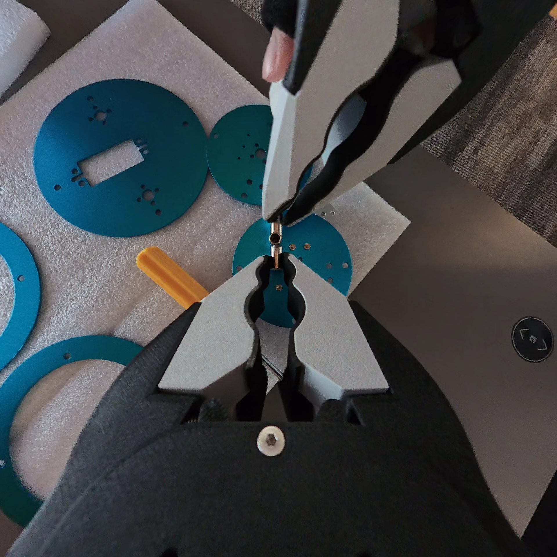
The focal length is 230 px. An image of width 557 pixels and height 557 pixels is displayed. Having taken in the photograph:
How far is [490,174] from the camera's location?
1.00 m

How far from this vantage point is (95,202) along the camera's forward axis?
0.16 metres

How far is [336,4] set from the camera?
0.07 meters

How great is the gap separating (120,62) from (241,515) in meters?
0.27

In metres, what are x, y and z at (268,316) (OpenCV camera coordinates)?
(-0.006, 0.024, 0.150)

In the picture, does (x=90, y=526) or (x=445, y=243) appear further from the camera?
(x=445, y=243)

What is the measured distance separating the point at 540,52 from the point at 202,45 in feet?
5.80

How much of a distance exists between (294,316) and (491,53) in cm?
13.5

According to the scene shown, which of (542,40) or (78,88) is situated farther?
(542,40)

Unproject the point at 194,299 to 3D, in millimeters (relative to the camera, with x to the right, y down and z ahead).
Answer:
(-52, 13, 146)

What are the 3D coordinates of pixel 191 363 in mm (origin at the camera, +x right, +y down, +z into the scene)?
(-27, 26, 71)

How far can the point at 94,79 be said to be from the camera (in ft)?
0.57

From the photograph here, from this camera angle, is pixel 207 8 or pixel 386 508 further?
pixel 207 8

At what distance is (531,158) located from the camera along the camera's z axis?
1.02m

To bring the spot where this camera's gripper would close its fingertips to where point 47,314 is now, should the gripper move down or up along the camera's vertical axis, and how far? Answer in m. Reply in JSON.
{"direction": "down", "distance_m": 0.038}

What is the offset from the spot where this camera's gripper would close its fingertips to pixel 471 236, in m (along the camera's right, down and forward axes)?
(0.155, -0.019, 0.034)

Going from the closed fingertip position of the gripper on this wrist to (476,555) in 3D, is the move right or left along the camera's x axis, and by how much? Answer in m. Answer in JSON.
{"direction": "right", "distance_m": 0.032}

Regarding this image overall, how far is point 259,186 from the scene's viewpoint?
0.17m

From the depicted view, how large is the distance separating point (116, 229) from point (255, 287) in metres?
0.12

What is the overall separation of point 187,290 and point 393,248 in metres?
0.15

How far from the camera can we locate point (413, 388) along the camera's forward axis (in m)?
0.06

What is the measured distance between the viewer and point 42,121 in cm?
16.9

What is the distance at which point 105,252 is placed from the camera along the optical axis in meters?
0.16

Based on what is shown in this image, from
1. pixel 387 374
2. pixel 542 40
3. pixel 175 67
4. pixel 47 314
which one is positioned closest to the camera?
pixel 387 374

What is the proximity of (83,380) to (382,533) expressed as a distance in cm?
18.4

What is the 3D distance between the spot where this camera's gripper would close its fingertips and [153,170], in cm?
11.1

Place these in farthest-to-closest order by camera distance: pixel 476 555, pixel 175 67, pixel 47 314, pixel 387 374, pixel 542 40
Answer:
pixel 542 40, pixel 175 67, pixel 47 314, pixel 387 374, pixel 476 555
